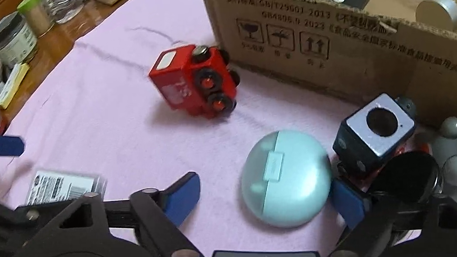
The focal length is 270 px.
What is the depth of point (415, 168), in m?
0.105
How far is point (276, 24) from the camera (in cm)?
16.6
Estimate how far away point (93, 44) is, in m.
0.275
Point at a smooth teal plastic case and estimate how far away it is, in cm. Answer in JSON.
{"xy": [286, 179], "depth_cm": 13.6}
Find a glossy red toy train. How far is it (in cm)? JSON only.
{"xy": [194, 85], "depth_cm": 16.8}
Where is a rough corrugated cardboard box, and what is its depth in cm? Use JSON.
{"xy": [366, 59], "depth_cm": 15.2}
